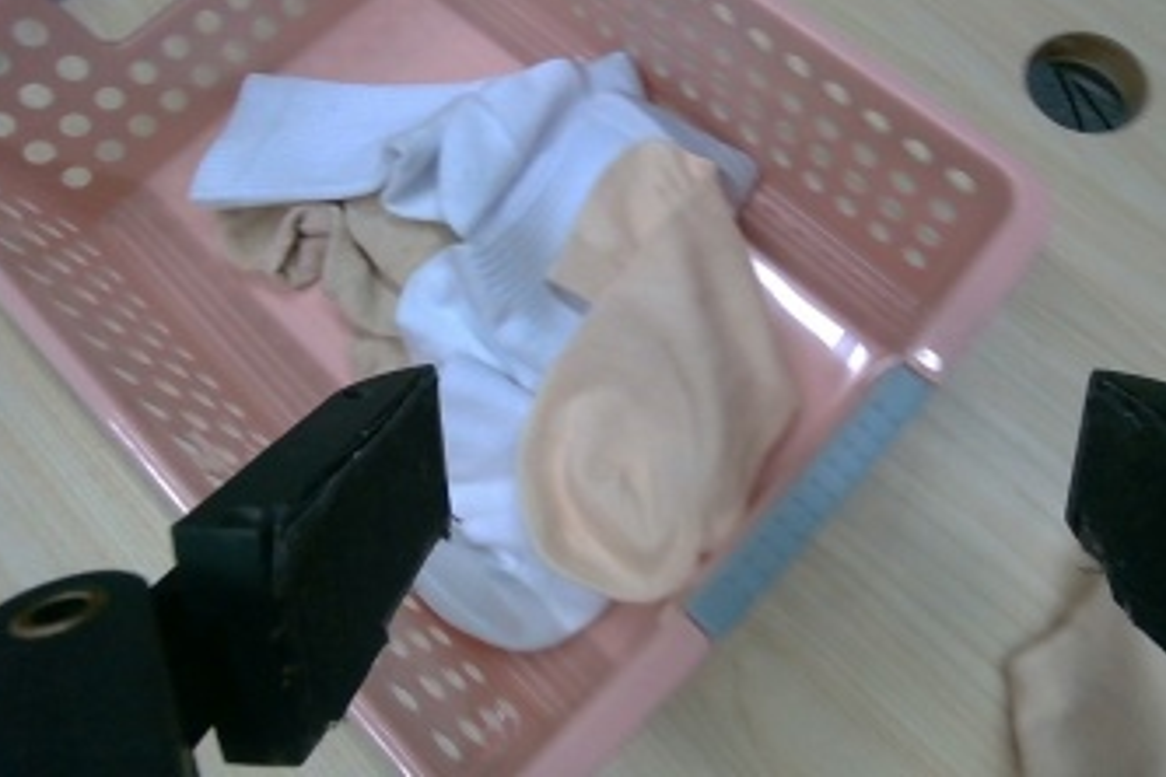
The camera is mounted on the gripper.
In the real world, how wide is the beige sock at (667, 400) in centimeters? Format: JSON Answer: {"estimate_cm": 7.8}
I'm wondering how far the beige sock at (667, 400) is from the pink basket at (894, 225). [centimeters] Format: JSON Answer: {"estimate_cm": 9.6}
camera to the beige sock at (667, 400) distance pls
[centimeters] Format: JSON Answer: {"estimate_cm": 23.8}
